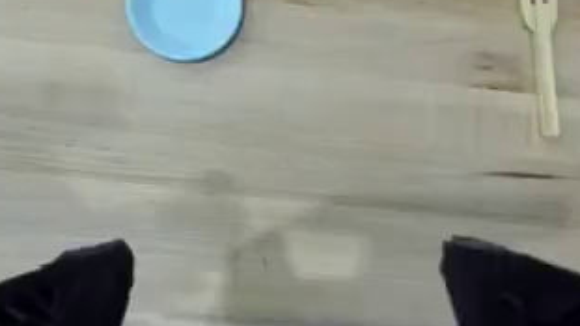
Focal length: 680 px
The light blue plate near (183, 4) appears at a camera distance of 478 mm.
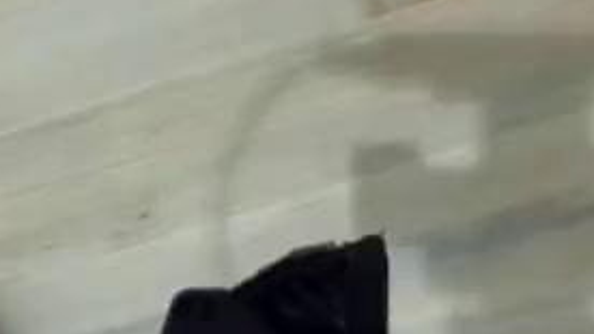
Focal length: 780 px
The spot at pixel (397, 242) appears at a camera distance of 485 mm.
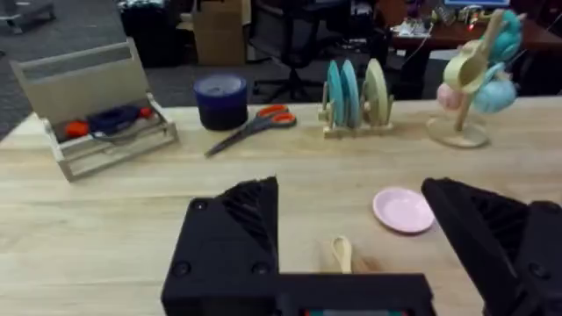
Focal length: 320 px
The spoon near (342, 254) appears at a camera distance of 387 mm.
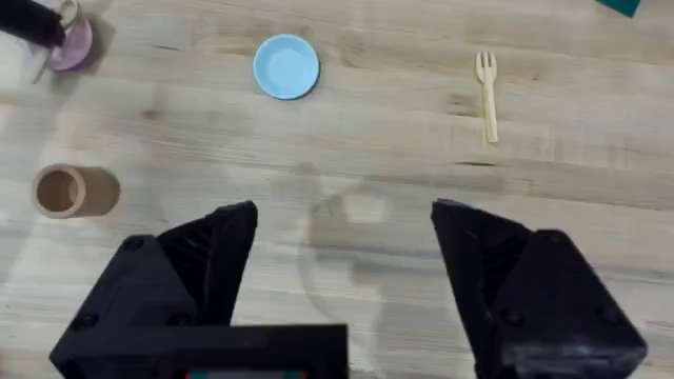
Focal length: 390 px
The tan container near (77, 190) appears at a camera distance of 440 mm.
